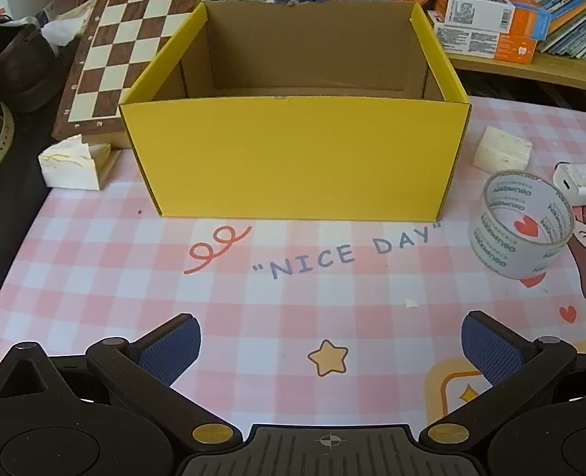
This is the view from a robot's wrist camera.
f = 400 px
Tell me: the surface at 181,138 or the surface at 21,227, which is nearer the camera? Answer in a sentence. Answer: Comparing the surface at 181,138 and the surface at 21,227, the smaller distance from the camera belongs to the surface at 181,138.
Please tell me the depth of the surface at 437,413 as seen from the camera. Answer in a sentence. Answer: The picture puts the surface at 437,413 at a depth of 0.225 m.
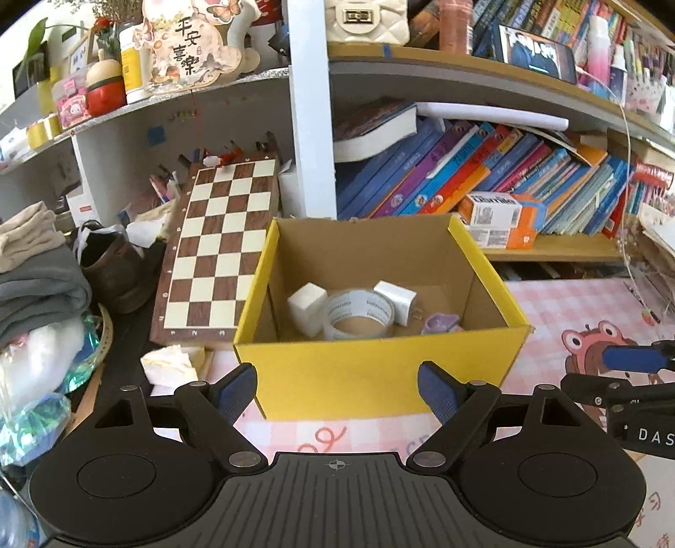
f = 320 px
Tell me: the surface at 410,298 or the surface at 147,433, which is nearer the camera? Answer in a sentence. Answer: Comparing the surface at 410,298 and the surface at 147,433, the smaller distance from the camera belongs to the surface at 147,433.
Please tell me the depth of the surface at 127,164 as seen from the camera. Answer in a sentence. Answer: The picture puts the surface at 127,164 at a depth of 0.508 m.
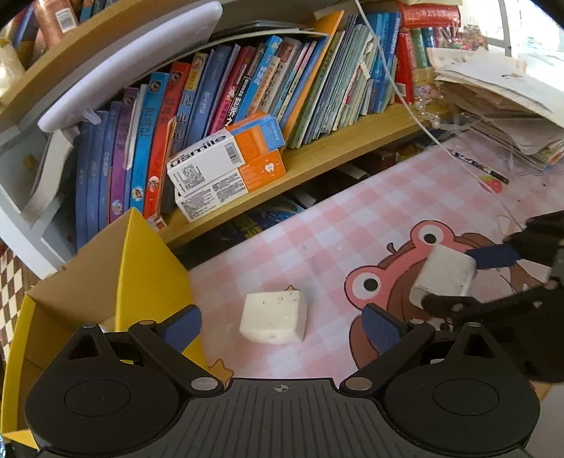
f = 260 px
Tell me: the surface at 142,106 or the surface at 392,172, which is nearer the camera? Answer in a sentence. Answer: Comparing the surface at 142,106 and the surface at 392,172, the smaller distance from the camera belongs to the surface at 142,106.
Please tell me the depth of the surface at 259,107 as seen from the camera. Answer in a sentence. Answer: The picture puts the surface at 259,107 at a depth of 0.324 m.
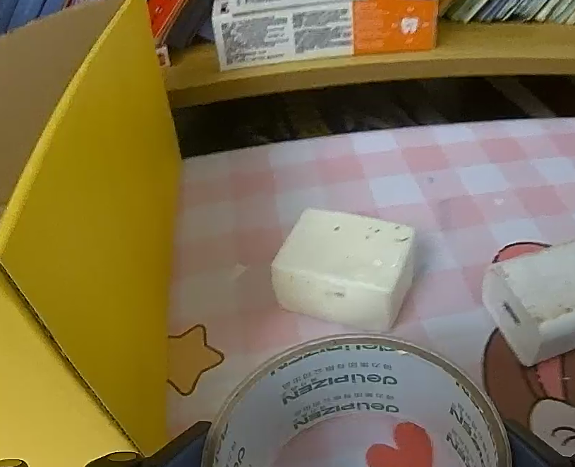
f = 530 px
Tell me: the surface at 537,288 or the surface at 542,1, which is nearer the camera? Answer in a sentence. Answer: Comparing the surface at 537,288 and the surface at 542,1, the smaller distance from the camera belongs to the surface at 537,288.
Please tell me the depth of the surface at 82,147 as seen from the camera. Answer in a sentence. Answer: The picture puts the surface at 82,147 at a depth of 0.156 m.
